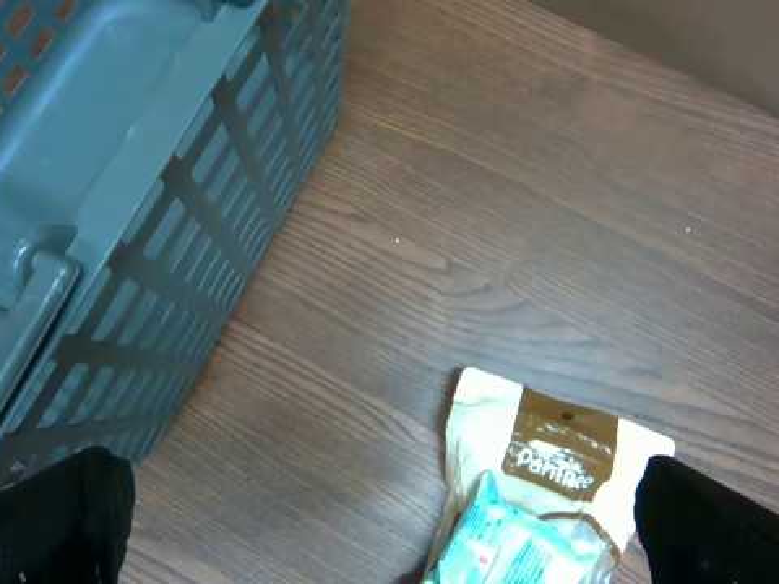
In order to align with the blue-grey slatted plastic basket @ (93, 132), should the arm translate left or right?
That's left.

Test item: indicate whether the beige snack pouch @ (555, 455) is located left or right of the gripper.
It's right for the beige snack pouch @ (555, 455).

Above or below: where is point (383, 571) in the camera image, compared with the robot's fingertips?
Point (383, 571) appears below the robot's fingertips in the camera image.

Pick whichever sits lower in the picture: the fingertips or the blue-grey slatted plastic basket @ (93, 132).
In the picture, the fingertips appear lower than the blue-grey slatted plastic basket @ (93, 132).

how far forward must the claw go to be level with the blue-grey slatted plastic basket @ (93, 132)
37.1 cm along the approach axis.

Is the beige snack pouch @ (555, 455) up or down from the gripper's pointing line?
It's down.

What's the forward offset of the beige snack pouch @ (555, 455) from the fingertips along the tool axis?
Approximately 20.0 cm.

